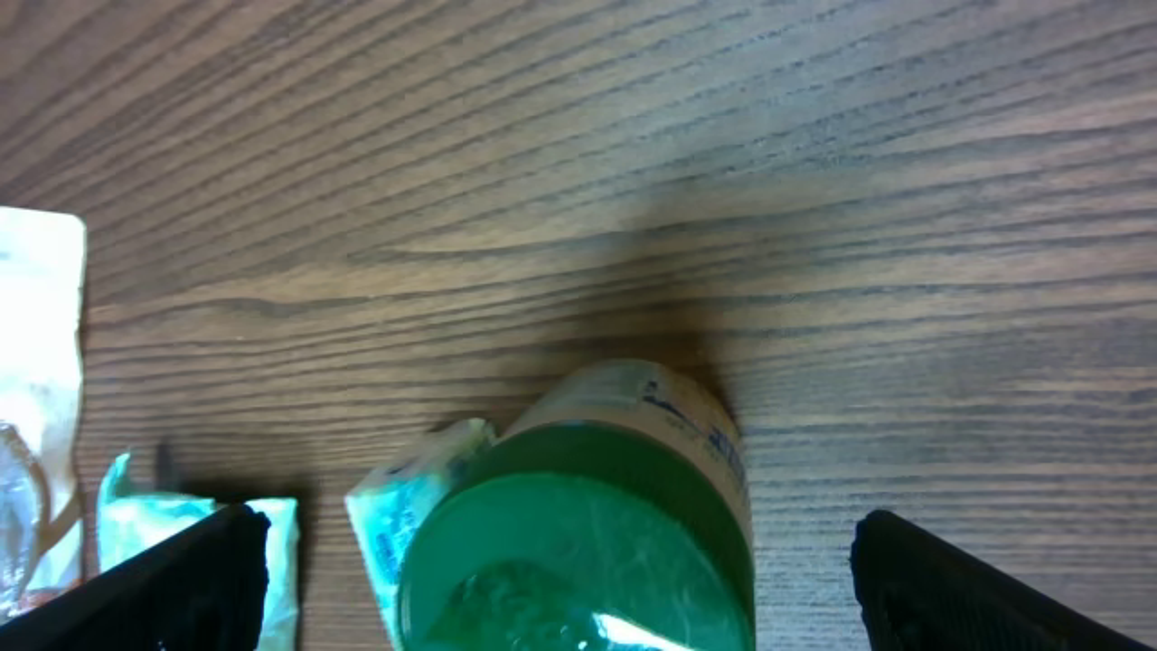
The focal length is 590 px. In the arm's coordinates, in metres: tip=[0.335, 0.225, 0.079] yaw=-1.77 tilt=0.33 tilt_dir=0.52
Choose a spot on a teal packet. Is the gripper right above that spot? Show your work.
Teal packet: at (404, 489)
Where the gripper would land: (574, 534)
Error right in the image ≈ -0.051 m
Error up in the image ≈ -0.015 m, ignoring height (the point only appears above the landing spot because of the viewpoint)
Image right, in the arm's axes = (cos(yaw), sin(yaw)) = (cos(-1.77), sin(-1.77)) = (-0.198, -0.980)
Image up, in the arm's axes = (-sin(yaw), cos(yaw)) = (0.980, -0.198)
Move = error right × image right + error up × image up = -0.051 × (-0.198, -0.980) + (-0.015) × (0.980, -0.198) = (-0.005, 0.053) m
Goal = tip + move = (0.335, 0.225) + (-0.005, 0.053) = (0.330, 0.278) m
Distance to move = √((-0.005)² + 0.053²) = 0.053 m
Lined up (within 0.02 m)? 0.053 ≥ 0.02, so no
